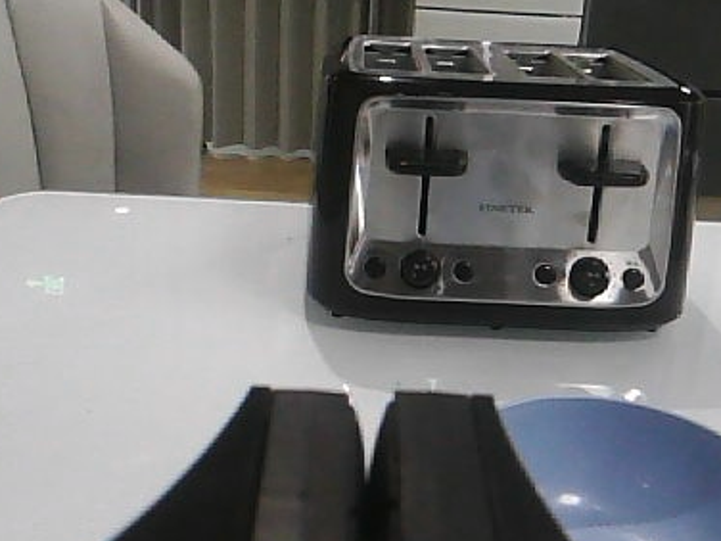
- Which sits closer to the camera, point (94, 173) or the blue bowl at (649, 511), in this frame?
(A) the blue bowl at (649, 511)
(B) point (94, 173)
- A
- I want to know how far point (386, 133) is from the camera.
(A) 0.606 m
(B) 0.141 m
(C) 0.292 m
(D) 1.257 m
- A
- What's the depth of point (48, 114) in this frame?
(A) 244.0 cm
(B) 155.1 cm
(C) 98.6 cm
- B
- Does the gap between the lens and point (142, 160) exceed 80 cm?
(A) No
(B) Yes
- B
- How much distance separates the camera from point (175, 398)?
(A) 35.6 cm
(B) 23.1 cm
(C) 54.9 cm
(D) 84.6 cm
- C
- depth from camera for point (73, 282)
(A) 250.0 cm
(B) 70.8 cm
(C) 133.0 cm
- B
